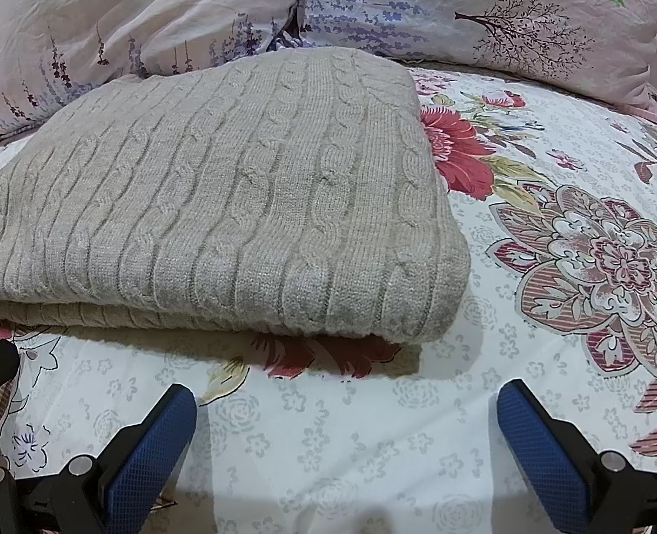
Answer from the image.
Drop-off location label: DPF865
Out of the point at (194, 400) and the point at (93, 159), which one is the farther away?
the point at (93, 159)
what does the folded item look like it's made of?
Knitted yarn, maybe wool or cotton
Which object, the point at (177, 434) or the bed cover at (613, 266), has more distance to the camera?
the bed cover at (613, 266)
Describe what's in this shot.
A folded beige cable-knit item sits on a floral bed sheet with printed pillows behind it, and two blue-padded gripper fingers show at the bottom.
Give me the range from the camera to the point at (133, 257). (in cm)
10.2 cm
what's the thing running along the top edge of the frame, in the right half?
It's a pillow with a tree print on it.
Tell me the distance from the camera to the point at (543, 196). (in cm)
17.5 cm
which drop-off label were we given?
The drop-off label is DPF865.
